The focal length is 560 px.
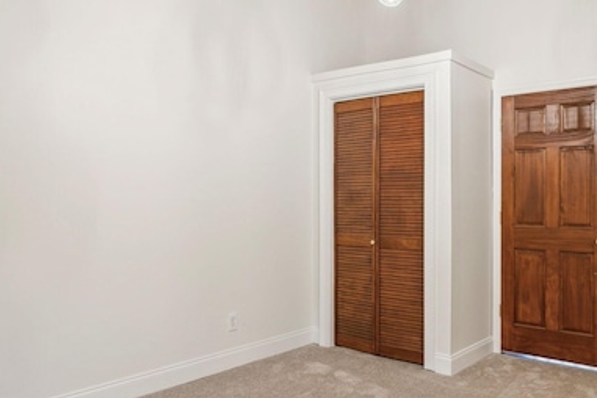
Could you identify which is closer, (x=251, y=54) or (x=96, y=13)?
(x=96, y=13)

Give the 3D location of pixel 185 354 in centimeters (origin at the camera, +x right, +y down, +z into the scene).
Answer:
(-75, 106, 385)

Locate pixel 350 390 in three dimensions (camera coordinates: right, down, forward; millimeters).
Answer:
(335, 1229, 3494)

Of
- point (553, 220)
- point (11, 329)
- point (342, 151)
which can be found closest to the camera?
point (11, 329)

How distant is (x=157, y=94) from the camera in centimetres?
374

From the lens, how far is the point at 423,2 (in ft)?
15.6

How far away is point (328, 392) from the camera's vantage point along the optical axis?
3.48m

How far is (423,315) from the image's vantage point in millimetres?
3936

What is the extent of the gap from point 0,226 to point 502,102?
3.41m

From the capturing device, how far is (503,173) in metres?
4.16

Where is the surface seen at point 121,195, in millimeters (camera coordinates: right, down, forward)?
(-1060, -19, 3561)

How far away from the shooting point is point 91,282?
3434 millimetres

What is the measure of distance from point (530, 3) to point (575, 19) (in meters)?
0.39

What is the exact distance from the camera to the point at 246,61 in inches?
167

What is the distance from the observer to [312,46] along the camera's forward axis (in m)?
4.74

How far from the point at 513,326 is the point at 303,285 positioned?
172 centimetres

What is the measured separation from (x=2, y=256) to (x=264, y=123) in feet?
6.51

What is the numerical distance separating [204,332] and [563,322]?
259 cm

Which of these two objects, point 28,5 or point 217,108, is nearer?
point 28,5

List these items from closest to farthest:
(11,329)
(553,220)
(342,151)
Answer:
(11,329) < (553,220) < (342,151)

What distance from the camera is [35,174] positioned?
127 inches

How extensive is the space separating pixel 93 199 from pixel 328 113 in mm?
2004

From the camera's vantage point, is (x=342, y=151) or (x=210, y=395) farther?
(x=342, y=151)
